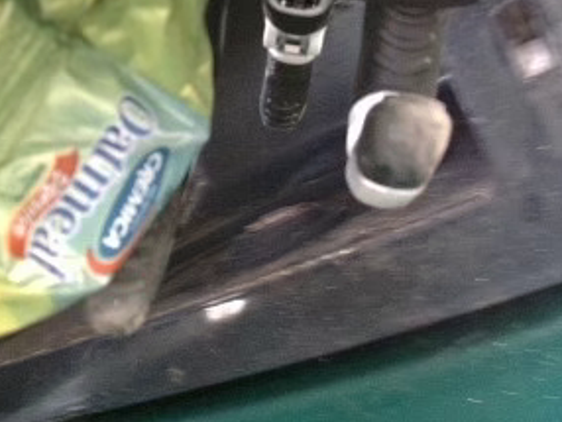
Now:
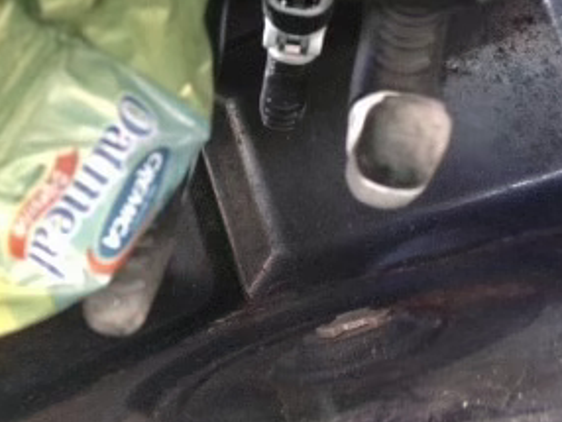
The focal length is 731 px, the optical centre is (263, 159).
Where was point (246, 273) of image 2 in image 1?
hidden
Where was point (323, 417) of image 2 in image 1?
[260, 267]
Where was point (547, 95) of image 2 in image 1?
hidden
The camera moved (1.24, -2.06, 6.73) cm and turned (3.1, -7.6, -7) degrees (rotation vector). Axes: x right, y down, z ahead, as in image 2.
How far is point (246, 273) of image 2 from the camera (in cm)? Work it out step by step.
In image 1: hidden, so can't triangulate
Depth by eye ≈ 56.4 cm
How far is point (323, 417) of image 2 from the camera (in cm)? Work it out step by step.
In image 1: (260, 267)
Lens distortion: too large to triangulate
Depth by eye ≈ 22.7 cm
